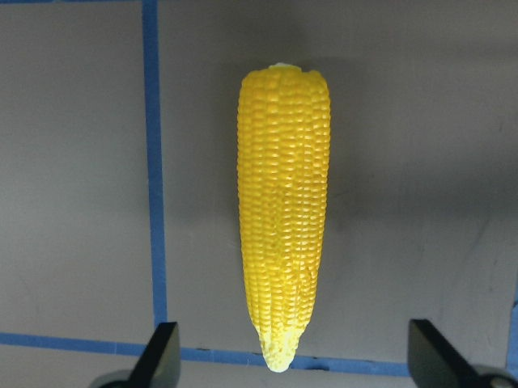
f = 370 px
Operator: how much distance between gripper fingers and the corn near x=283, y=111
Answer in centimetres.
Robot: ~10.4 centimetres
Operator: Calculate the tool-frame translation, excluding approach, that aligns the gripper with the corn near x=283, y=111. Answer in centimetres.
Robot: 0.1 centimetres left; 9.7 centimetres up
